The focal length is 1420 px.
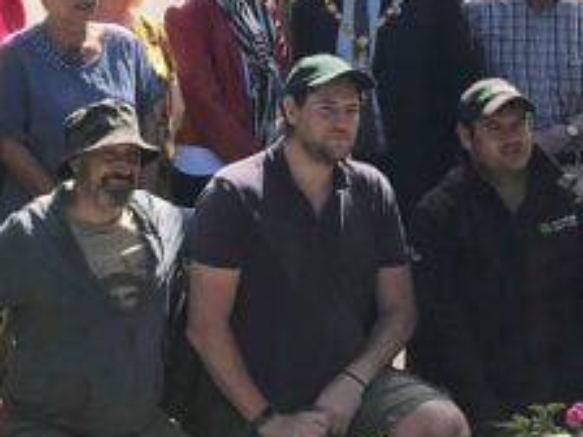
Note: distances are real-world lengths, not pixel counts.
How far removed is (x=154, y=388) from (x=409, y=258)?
84 centimetres

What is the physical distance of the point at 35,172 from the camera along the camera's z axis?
4.31 meters

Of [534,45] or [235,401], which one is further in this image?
[534,45]

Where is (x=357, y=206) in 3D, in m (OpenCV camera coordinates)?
(0.19, -0.03, 4.08)

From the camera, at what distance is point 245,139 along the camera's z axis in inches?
182

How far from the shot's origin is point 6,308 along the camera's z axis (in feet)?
12.8

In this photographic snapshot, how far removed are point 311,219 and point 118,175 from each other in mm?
558

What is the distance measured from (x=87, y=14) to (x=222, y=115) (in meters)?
0.56

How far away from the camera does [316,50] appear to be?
4887mm

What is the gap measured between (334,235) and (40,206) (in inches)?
32.4

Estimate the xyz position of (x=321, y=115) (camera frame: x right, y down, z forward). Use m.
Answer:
(0.08, -0.29, 3.95)

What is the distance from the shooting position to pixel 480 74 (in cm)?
486

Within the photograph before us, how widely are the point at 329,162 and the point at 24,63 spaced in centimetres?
102

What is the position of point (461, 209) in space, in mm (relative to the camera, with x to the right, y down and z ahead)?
(502, -27, 4198)

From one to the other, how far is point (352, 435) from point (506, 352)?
0.54m

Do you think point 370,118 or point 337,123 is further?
point 370,118

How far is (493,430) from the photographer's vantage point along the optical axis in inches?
160

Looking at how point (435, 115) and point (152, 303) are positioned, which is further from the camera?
point (435, 115)

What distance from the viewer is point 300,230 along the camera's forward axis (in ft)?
13.1

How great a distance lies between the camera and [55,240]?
3.86 meters

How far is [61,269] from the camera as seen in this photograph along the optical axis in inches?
151
